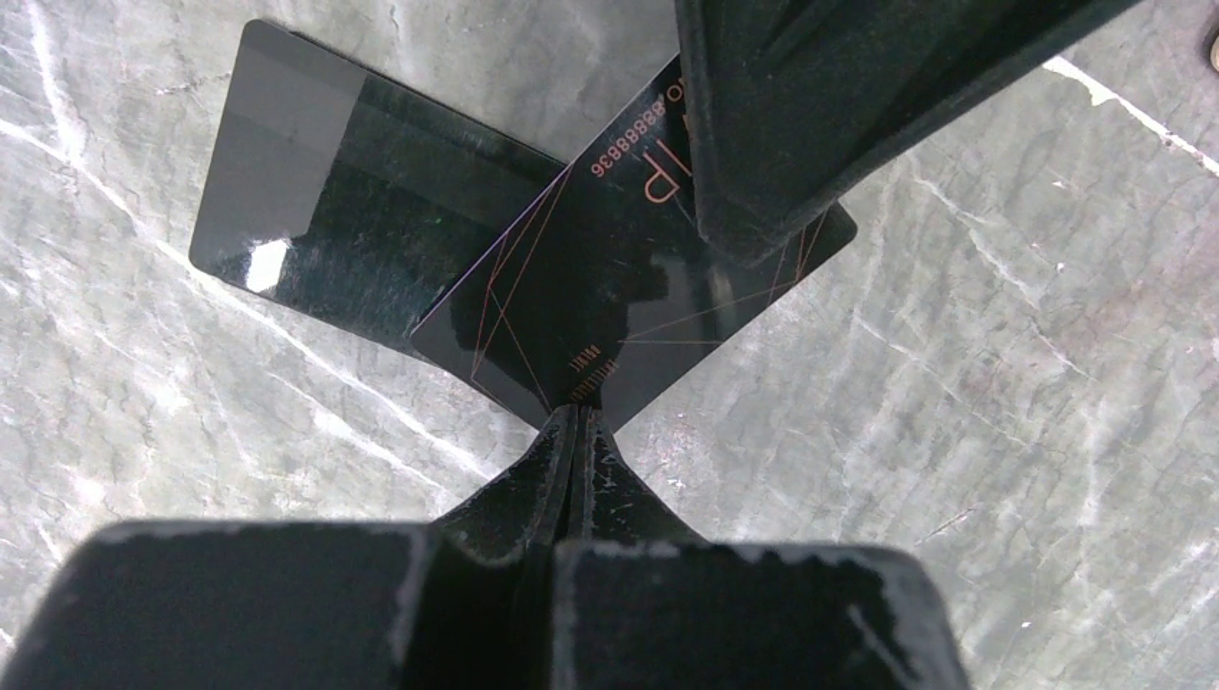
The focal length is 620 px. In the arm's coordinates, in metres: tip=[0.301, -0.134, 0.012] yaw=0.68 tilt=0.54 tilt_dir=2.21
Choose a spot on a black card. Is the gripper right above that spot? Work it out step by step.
Black card: at (598, 301)
Going straight down, the gripper lands at: (582, 412)
Gap right in the picture ≈ 0.003 m
Gap up in the picture ≈ 0.031 m
Picture right, in the arm's axes = (cos(yaw), sin(yaw)) = (cos(0.68), sin(0.68)) = (0.778, 0.629)
Picture up, in the arm's axes = (-sin(yaw), cos(yaw)) = (-0.629, 0.778)
Move = gap right × picture right + gap up × picture up = 0.003 × (0.778, 0.629) + 0.031 × (-0.629, 0.778) = (-0.017, 0.026) m
Goal = tip + move = (0.301, -0.134) + (-0.017, 0.026) = (0.284, -0.108) m
Distance to move = √((-0.017)² + 0.026²) = 0.031 m
Lined up (within 0.02 m)? 0.031 ≥ 0.02, so no
